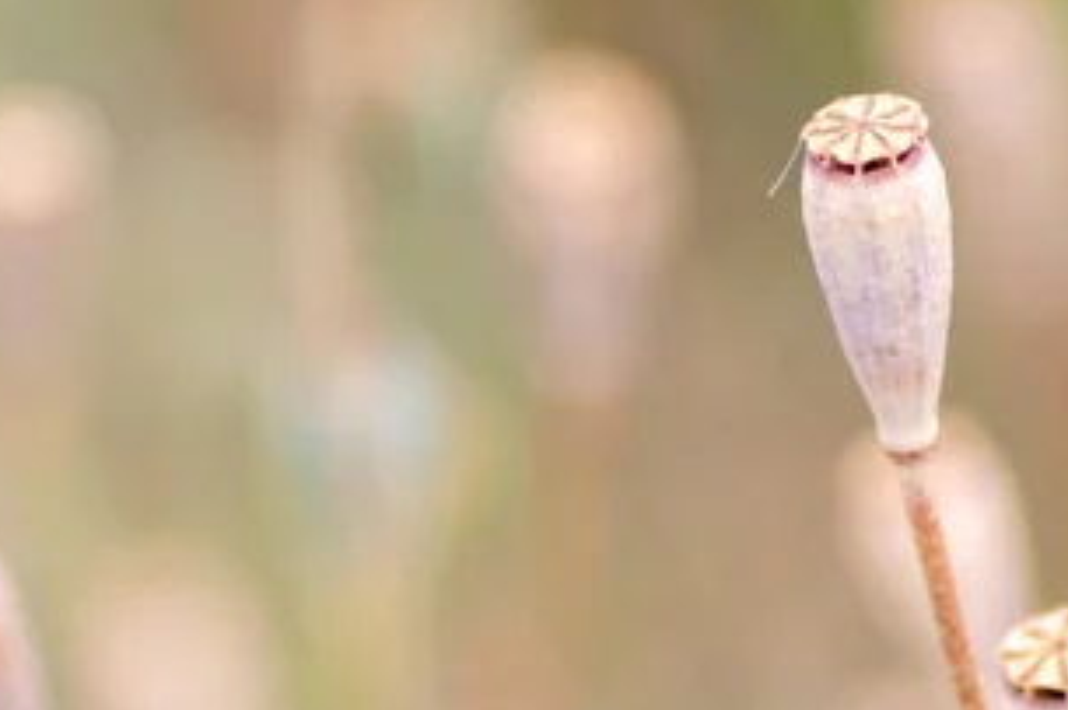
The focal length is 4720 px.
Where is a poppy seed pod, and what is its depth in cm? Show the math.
Location: (884, 257)
Opposite edges: (859, 96), (912, 452)
Span in the image = sqrt((912 - 859)^2 + (452 - 96)^2) = 360 px
True span ≈ 1.8 cm
Depth = focal length * true span / span in the image = 4720 * 1.8 / 360 = 23.6 cm
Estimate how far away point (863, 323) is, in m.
0.24
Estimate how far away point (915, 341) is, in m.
0.24
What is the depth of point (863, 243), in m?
0.23
